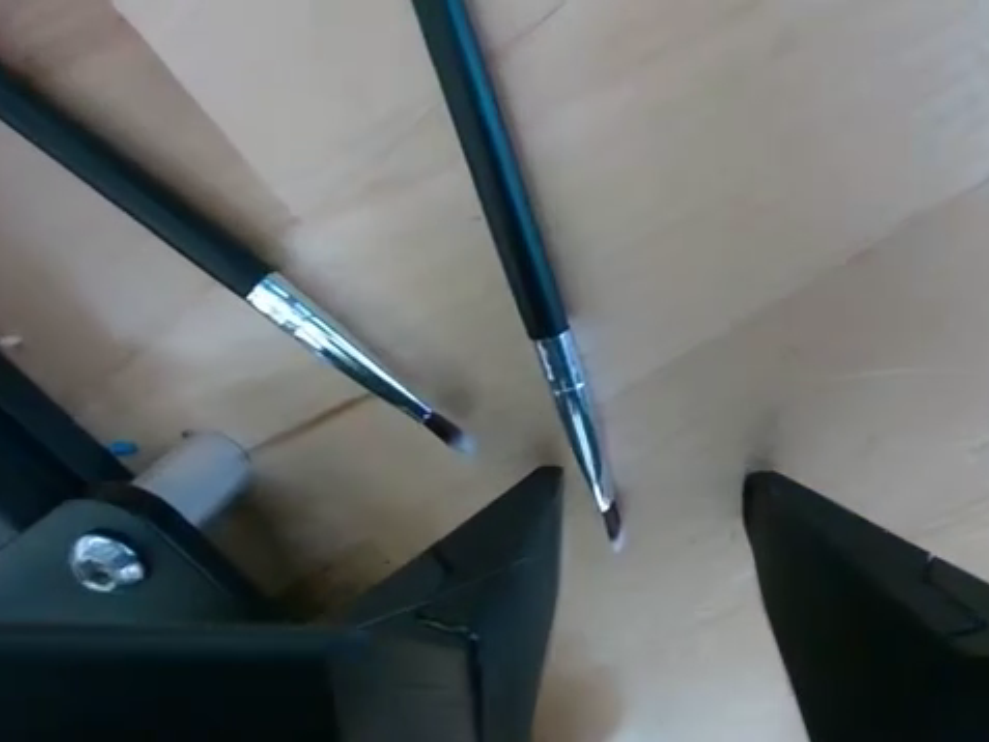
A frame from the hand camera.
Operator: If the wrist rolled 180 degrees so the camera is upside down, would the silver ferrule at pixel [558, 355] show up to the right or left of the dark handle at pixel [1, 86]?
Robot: Left
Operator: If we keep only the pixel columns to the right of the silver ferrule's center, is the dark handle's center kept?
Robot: No
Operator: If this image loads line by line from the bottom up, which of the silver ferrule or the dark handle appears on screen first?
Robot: The silver ferrule
